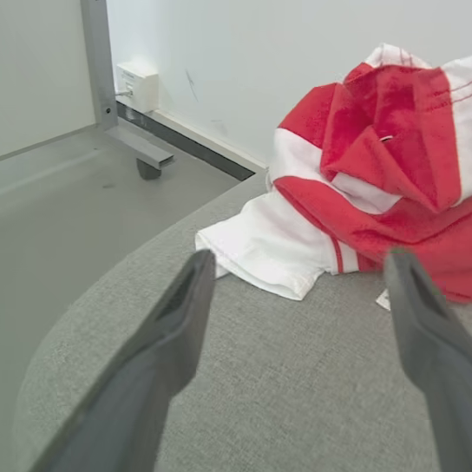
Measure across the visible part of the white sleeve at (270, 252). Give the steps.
Actual span ≈ 6.9 cm
Opposite edges: (237, 215), (306, 293)
Apparent span = √((306 - 237)² + (293 - 215)²) = 104 px
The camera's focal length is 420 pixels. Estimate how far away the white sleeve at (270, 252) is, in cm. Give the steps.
Depth = focal length · actual span / apparent span = 420 · 6.9 / 104 = 27.9 cm
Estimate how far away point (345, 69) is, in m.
0.693
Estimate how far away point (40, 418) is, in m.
0.227
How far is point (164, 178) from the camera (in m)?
0.923
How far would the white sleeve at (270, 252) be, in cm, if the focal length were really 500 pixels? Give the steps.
Depth = focal length · actual span / apparent span = 500 · 6.9 / 104 = 33.2 cm
